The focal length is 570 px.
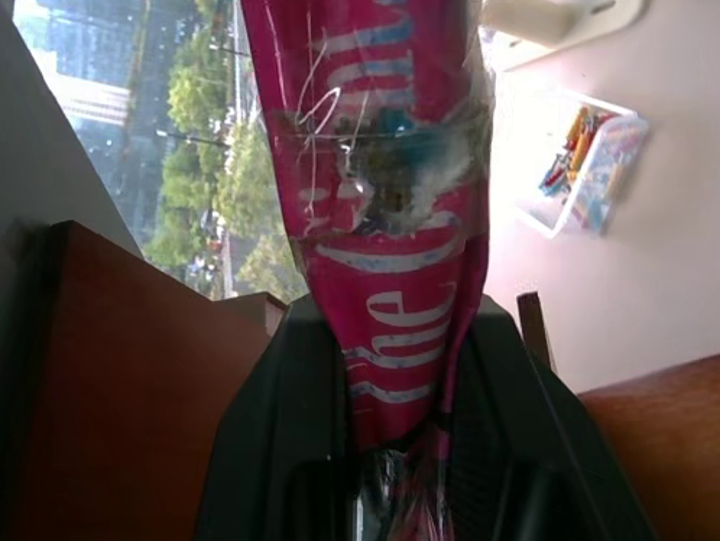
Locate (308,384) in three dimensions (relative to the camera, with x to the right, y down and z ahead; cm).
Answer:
(-0.6, 1.4, 6.9)

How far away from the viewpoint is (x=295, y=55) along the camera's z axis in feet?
0.195

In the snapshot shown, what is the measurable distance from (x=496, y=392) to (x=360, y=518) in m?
0.025

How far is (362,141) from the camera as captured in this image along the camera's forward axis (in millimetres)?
61

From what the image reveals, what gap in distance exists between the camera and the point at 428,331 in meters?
0.069

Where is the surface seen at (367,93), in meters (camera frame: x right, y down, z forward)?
(0.001, -0.019, 0.060)

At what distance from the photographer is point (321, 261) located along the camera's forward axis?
66mm

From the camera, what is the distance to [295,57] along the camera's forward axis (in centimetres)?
5.9

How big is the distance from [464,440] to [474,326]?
0.58 inches

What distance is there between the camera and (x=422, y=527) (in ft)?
0.251

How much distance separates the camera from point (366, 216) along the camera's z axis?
0.063 metres

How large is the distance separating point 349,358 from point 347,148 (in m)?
0.026

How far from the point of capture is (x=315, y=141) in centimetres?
6.2

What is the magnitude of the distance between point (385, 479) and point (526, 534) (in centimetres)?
1.8

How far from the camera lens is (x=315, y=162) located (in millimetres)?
62

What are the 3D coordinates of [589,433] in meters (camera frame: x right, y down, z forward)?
(0.025, 0.018, 0.065)
